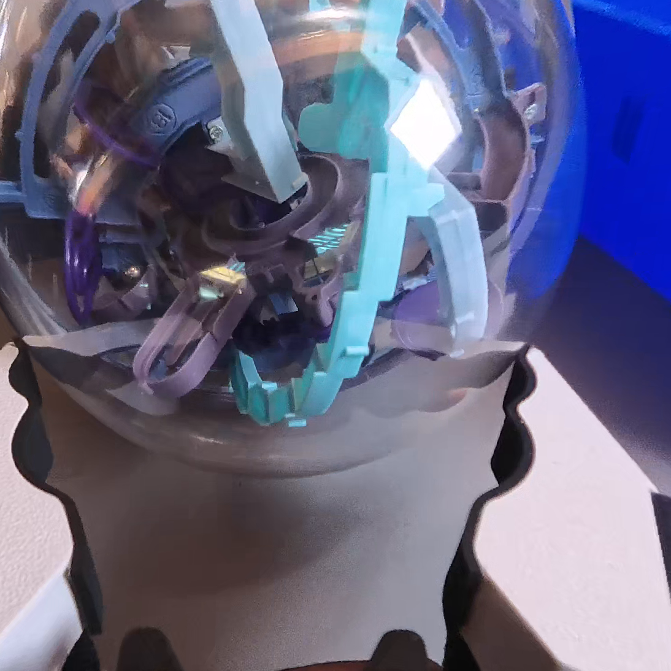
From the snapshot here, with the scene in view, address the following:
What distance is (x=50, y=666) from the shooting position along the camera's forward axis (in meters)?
0.059

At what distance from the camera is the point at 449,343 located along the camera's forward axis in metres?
0.114

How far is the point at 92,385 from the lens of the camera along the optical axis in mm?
114

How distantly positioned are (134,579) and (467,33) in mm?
208

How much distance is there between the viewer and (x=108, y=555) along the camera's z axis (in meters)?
0.194

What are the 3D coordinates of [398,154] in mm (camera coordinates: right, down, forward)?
(10, -32, 95)

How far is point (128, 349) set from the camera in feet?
0.358

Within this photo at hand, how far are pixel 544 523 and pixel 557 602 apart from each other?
1.4 centimetres

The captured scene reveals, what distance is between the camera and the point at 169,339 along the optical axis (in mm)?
106

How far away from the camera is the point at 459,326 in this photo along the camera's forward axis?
11.0 centimetres

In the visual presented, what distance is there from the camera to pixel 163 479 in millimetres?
214

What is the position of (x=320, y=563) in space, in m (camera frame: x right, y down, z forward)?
(-0.007, 0.088, 0.181)

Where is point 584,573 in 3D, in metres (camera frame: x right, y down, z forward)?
(0.034, 0.033, 0.070)

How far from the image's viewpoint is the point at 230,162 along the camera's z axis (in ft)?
0.336
